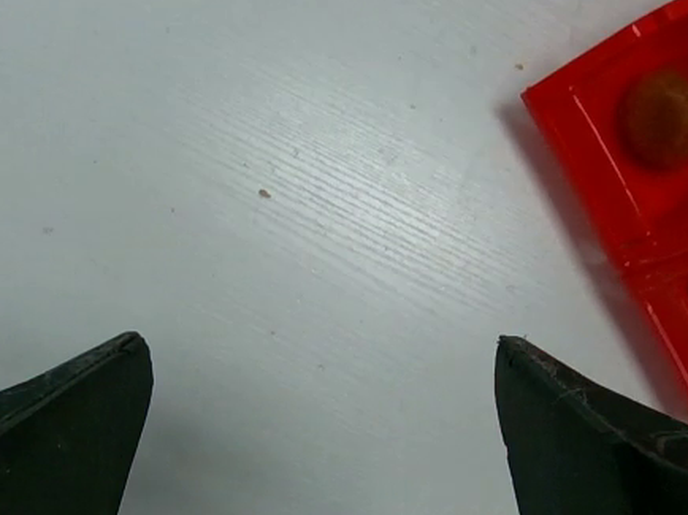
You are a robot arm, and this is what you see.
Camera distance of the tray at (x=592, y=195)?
351 mm
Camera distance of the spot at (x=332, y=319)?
362 mm
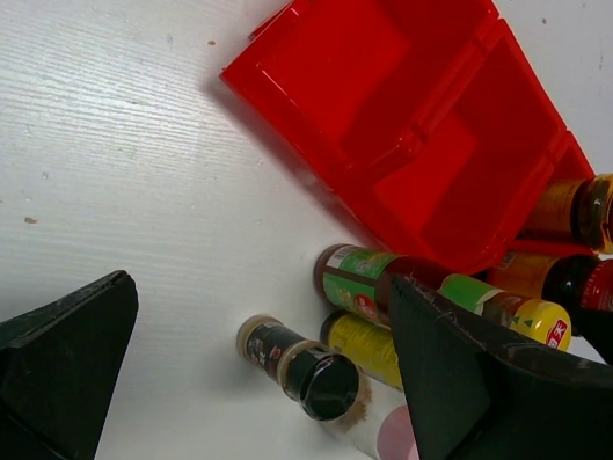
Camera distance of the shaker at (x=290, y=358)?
289 mm
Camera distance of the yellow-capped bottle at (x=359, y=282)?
333 mm
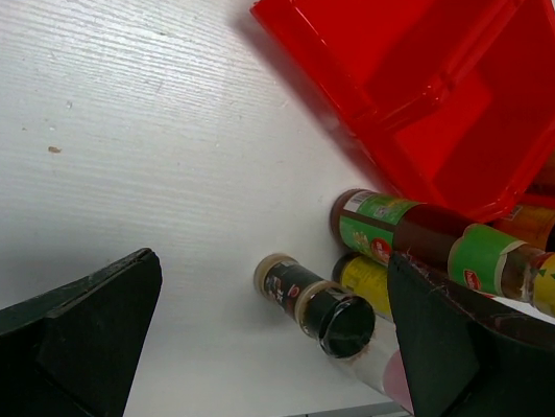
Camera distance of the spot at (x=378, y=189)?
374 mm
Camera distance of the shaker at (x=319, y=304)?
256 mm
